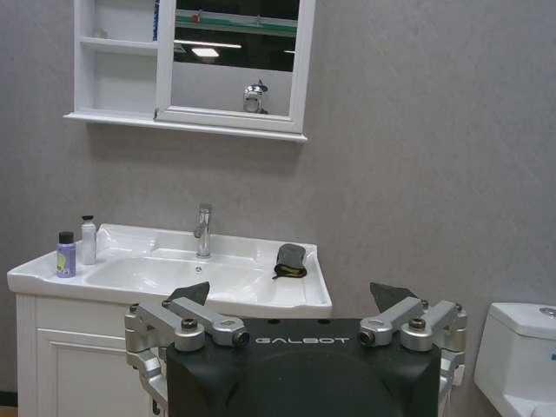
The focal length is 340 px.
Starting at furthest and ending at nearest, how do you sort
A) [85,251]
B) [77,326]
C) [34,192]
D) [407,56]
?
[34,192] > [407,56] > [85,251] > [77,326]

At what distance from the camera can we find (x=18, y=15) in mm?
1158

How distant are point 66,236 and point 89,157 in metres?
0.443

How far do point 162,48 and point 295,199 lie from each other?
65.8cm

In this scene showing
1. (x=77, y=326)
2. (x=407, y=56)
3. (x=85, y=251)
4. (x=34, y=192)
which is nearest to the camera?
(x=77, y=326)

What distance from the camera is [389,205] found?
1223 millimetres

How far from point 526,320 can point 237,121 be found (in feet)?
3.851

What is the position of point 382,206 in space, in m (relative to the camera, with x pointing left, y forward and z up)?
(-0.395, 1.224, 0.014)

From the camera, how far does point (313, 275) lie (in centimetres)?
104.3

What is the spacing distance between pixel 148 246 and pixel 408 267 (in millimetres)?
957

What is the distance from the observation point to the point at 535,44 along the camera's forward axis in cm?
111.7

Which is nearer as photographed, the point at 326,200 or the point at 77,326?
the point at 77,326

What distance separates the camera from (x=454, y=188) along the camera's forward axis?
1.203 meters

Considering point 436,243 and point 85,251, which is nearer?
point 85,251

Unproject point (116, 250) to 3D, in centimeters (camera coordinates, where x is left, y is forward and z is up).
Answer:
(54.8, 118.5, -14.2)

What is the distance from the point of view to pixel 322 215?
1.238 meters

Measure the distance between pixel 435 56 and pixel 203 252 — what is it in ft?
3.401

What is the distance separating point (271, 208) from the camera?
1239mm

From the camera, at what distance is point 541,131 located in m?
1.159

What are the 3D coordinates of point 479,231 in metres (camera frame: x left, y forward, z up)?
(-0.752, 1.225, -0.078)

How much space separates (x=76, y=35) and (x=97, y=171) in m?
0.448

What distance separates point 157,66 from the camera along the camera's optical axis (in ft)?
3.490

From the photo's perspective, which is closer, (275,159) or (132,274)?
(132,274)
